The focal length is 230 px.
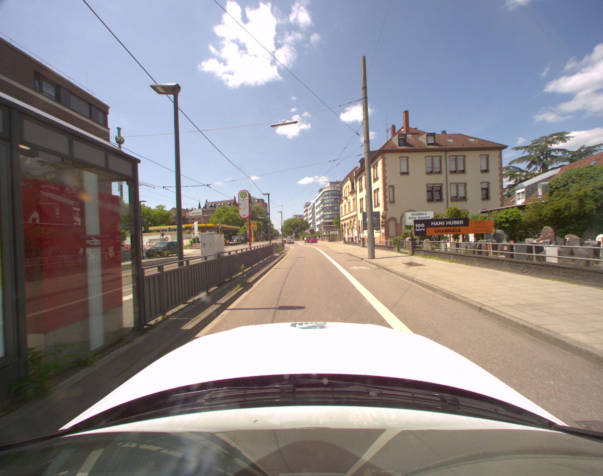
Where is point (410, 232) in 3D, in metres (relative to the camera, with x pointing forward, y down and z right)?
(16.12, -0.29, 7.53)

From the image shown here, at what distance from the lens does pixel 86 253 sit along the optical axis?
2.70 m

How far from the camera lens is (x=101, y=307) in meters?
2.79

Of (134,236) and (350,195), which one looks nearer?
(134,236)

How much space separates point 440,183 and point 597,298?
26.3 metres

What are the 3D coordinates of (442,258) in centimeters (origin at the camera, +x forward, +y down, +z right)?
(1083, 105, 658)

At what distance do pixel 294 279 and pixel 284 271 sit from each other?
2083mm

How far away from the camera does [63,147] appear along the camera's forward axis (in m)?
2.39

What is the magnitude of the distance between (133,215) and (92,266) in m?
0.92

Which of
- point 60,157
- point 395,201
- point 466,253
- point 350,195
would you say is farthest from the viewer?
point 350,195

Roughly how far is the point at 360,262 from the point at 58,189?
12008 mm

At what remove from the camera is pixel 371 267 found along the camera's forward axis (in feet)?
35.2

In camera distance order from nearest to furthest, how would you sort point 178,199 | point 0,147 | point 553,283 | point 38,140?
point 0,147, point 38,140, point 178,199, point 553,283

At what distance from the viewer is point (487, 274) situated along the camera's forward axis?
7.06 m

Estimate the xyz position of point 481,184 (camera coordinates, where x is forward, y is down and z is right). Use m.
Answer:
(27.33, -6.26, 21.26)

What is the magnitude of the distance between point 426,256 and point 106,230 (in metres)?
13.1

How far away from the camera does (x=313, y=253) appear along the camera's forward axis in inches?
812

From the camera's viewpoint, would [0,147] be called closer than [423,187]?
Yes

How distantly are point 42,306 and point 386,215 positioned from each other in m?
27.8

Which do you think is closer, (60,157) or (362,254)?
(60,157)

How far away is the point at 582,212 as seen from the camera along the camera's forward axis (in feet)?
42.8

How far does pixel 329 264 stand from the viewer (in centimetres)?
1205

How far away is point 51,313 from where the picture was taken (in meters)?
2.31
